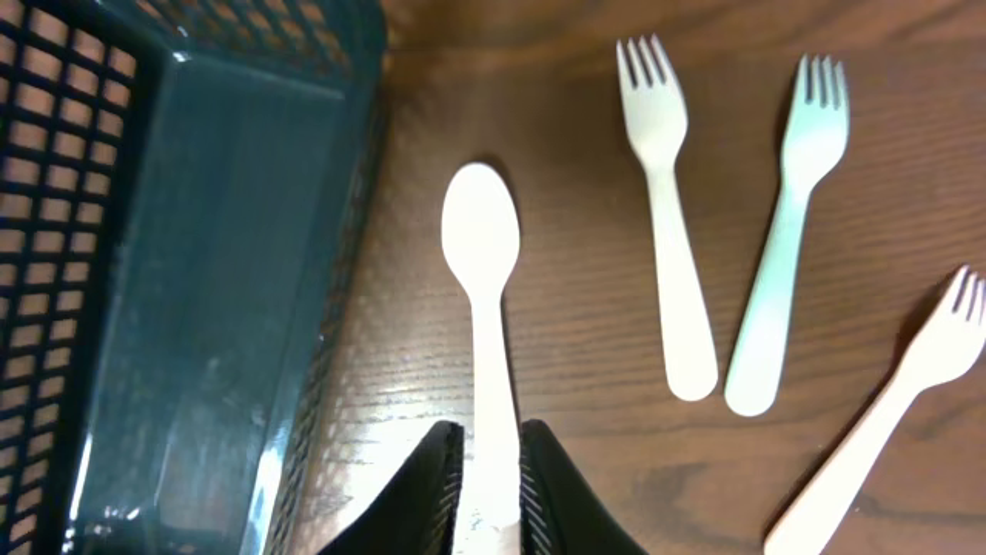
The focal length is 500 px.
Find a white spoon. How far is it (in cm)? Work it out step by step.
Pixel: (481, 230)
Edge pixels: (480, 164), (482, 518)
Size in the image = √((482 − 480)² + (518 − 164)²) = 354 px
True size ≈ 16.0 cm
Depth = focal length × true size ÷ size in the image = 500 × 16.0 ÷ 354 = 22.6 cm
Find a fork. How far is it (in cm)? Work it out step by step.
Pixel: (817, 137)
Edge pixels: (751, 415), (831, 64)
Size in the image = √((831 − 751)² + (415 − 64)²) = 360 px
True size ≈ 15.8 cm
Depth = focal length × true size ÷ size in the image = 500 × 15.8 ÷ 360 = 21.9 cm
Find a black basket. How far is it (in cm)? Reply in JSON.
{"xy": [190, 133], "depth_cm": 21.7}
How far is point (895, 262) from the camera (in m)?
0.22
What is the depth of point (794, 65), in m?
0.22
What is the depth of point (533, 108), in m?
0.22
